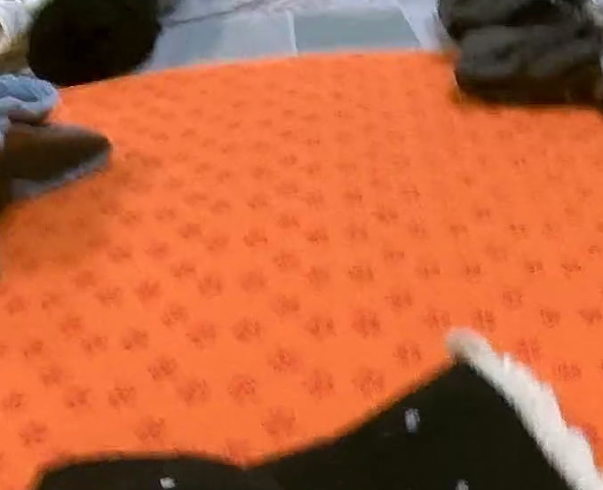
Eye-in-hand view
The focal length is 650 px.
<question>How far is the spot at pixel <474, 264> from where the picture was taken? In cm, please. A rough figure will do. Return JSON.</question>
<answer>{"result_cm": 28}</answer>
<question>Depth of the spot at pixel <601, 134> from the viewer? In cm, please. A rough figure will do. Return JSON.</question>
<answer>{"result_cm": 36}</answer>
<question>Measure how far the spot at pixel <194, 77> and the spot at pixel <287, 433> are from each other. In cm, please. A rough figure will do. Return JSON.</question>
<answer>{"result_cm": 32}</answer>
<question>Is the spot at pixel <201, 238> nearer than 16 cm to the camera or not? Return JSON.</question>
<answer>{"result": false}</answer>
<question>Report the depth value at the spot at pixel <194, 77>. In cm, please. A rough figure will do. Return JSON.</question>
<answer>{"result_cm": 47}</answer>
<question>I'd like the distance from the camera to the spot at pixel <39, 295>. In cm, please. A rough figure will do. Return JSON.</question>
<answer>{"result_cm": 29}</answer>
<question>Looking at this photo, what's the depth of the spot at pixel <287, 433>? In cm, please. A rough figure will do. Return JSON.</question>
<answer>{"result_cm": 22}</answer>
